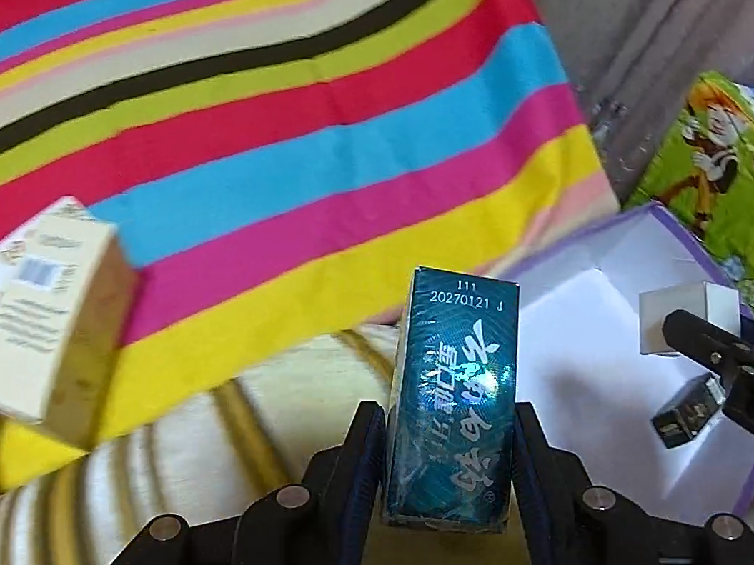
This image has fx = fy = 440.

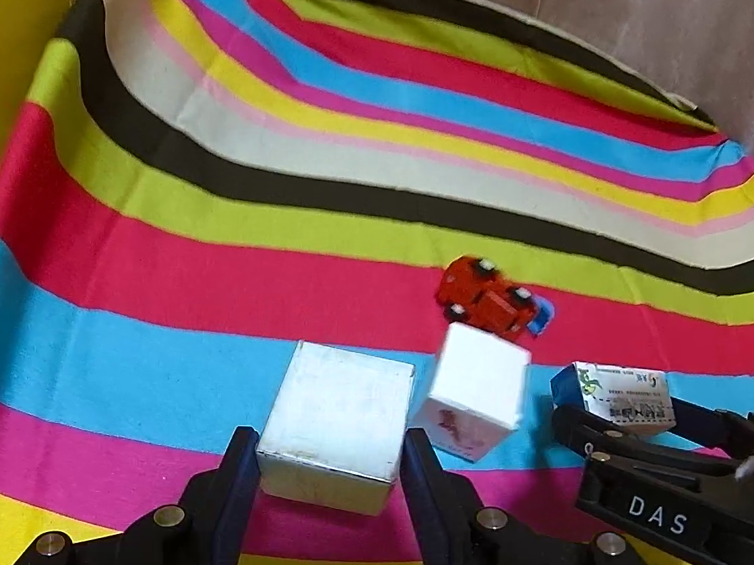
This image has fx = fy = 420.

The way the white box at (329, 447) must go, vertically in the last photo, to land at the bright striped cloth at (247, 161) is up.
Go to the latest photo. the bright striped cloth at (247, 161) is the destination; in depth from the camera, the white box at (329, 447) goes farther
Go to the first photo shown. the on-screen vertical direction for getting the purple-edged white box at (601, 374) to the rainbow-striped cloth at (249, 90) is up
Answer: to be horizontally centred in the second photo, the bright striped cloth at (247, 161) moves right.
